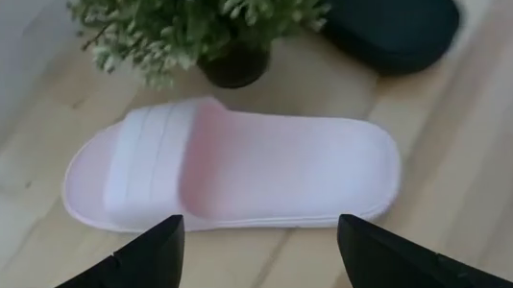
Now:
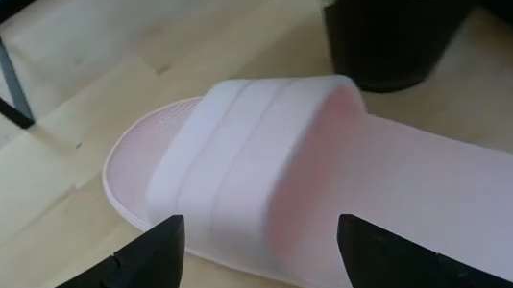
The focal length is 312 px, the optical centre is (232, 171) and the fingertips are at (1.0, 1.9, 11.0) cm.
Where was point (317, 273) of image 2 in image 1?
[225, 217]
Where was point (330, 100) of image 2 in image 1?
[201, 113]
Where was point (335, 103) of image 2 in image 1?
[205, 114]
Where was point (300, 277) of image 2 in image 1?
[212, 223]
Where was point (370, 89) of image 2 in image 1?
[229, 86]
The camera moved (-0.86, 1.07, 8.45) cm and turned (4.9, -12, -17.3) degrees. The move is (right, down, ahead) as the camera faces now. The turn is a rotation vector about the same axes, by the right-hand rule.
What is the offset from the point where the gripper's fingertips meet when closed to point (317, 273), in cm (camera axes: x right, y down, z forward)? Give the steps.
In image 1: (225, 217)
Lens distortion: small
Without the rotation = (225, 217) rotated by (-4.9, 12, 17.3) degrees = (272, 251)
Disparity in x = 272 - 317 = -45 px
Pixels from centre = 272 - 232 = 40 px
Depth = (focal length * move right - pixels from centre * move ahead) / disparity = (312 * (-0.86) - 40 * 8.45) / (-45) = (-268.32 - 338) / (-45) = -606.32 / (-45) = 13.5 cm
Right of the camera = (x - centre x) * depth / focal length = (317 - 232) * 13.5 / 312 = 3.7 cm
Down from the camera = (y - centre y) * depth / focal length = (273 - 171) * 13.5 / 312 = 4.4 cm
Offset = (right, down, depth) - fingertips = (3.7, 4.4, 13.5) - (1.0, 1.9, 11.0) = (2.7, 2.5, 2.5) cm
Between the fingers? no
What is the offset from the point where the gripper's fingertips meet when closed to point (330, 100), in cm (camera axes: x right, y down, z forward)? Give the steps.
In image 1: (201, 113)
Lens distortion: small
Without the rotation = (201, 113) rotated by (-4.9, 12, 17.3) degrees = (280, 143)
Disparity in x = 280 - 330 = -50 px
Pixels from centre = 280 - 232 = 48 px
Depth = (focal length * move right - pixels from centre * move ahead) / disparity = (312 * (-0.86) - 48 * 8.45) / (-50) = (-268.32 - 405.6) / (-50) = -673.92 / (-50) = 13.5 cm
Right of the camera = (x - centre x) * depth / focal length = (330 - 232) * 13.5 / 312 = 4.2 cm
Down from the camera = (y - centre y) * depth / focal length = (100 - 171) * 13.5 / 312 = -3.1 cm
Offset = (right, down, depth) - fingertips = (4.2, -3.1, 13.5) - (1.0, 1.9, 11.0) = (3.2, -5.0, 2.5) cm
Between the fingers? no
